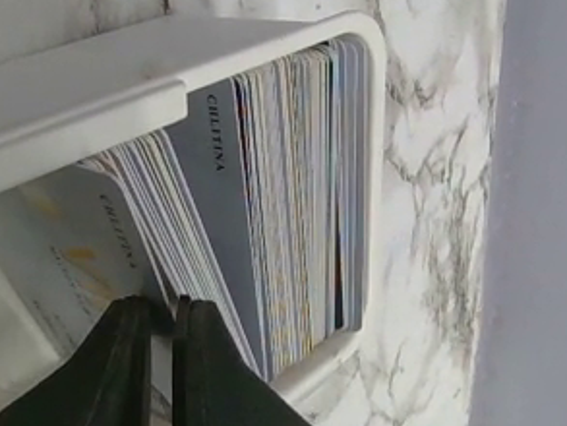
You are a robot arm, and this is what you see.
Query: How far from the camera would you say the spot at (397, 161) is?
a. 27.3 inches b. 13.2 inches
Result: b. 13.2 inches
Query: Is the spot at (407, 60) nearer to the camera than the spot at (173, 179), or the other way round?
a. the spot at (407, 60) b. the spot at (173, 179)
Result: b. the spot at (173, 179)
Query: how far apart the spot at (397, 161) and the spot at (407, 60)
a. 0.9 inches b. 1.7 inches c. 3.3 inches d. 0.5 inches
Result: b. 1.7 inches
Query: Estimate depth: the spot at (78, 239).
a. 12.7 inches b. 6.1 inches
Result: b. 6.1 inches
Query: Let me check the distance from the spot at (78, 239) to the spot at (55, 97).
a. 1.3 inches b. 2.4 inches
Result: a. 1.3 inches
Query: What distance separates the spot at (188, 200) from the camera?
a. 3.8 inches b. 9.3 inches c. 5.9 inches
Result: c. 5.9 inches
Query: Which sits in front relative to the camera, the spot at (426, 260) or the spot at (55, 97)?
a. the spot at (426, 260) b. the spot at (55, 97)
Result: b. the spot at (55, 97)
